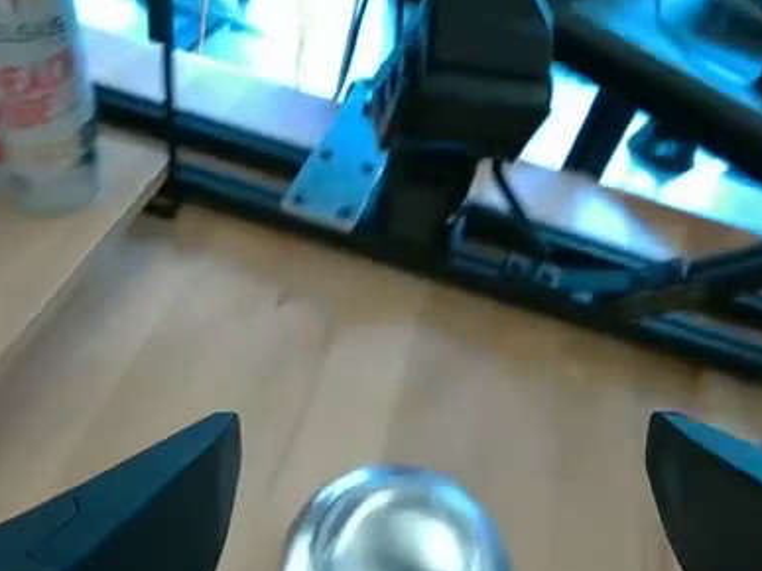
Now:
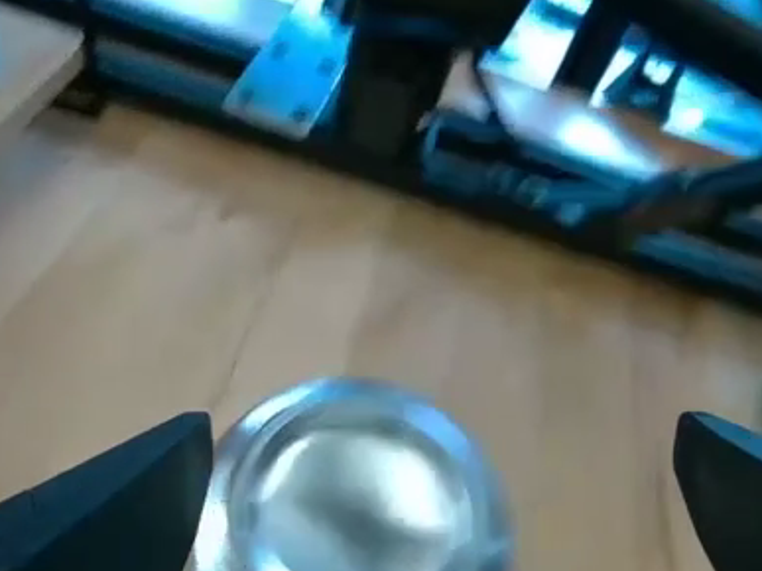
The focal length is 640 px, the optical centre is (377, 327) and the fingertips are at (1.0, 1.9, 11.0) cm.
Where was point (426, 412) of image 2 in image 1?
[451, 491]
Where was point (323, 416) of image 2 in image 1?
[378, 495]
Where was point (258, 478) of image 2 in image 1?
[332, 540]
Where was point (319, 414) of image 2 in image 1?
[375, 494]
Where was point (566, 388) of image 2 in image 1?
[577, 453]
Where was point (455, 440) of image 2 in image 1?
[475, 512]
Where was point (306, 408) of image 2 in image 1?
[365, 489]
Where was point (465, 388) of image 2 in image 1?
[487, 455]
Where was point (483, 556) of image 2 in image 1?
out of view
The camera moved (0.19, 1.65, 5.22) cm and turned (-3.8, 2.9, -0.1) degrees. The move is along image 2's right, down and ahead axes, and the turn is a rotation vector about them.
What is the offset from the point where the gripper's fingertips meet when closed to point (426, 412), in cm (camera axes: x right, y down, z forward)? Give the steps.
In image 1: (451, 491)
Lens distortion: small
Corrected for the turn = (451, 491) rotated by (3.8, -2.9, 0.1) degrees = (417, 446)
Parallax in y = 446 - 412 = 34 px
Pixels from centre = 446 - 327 = 119 px
Depth = (focal length * move down - pixels from centre * move ahead) / parallax = (640 * 1.65 - 119 * 5.22) / 34 = (1056 - 621.18) / 34 = 434.82 / 34 = 12.8 cm
Right of the camera = (x - centre x) * depth / focal length = (426 - 377) * 12.8 / 640 = 1.0 cm
Down from the camera = (y - centre y) * depth / focal length = (412 - 327) * 12.8 / 640 = 1.7 cm
From the fingertips = (right, down, depth) - fingertips = (1.0, 1.7, 12.8) - (1.0, 1.9, 11.0) = (0.0, -0.2, 1.8) cm
Between the fingers? no
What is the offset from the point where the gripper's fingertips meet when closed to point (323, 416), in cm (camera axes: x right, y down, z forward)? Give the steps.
In image 1: (378, 495)
Lens distortion: small
Corrected for the turn = (378, 495) rotated by (3.8, -2.9, 0.1) degrees = (346, 450)
Parallax in y = 450 - 416 = 34 px
Pixels from centre = 450 - 327 = 123 px
Depth = (focal length * move down - pixels from centre * move ahead) / parallax = (640 * 1.65 - 123 * 5.22) / 34 = (1056 - 642.06) / 34 = 413.94 / 34 = 12.2 cm
Right of the camera = (x - centre x) * depth / focal length = (323 - 377) * 12.2 / 640 = -1.0 cm
Down from the camera = (y - centre y) * depth / focal length = (416 - 327) * 12.2 / 640 = 1.7 cm
From the fingertips = (right, down, depth) - fingertips = (-1.0, 1.7, 12.2) - (1.0, 1.9, 11.0) = (-2.0, -0.2, 1.2) cm
Between the fingers? maybe
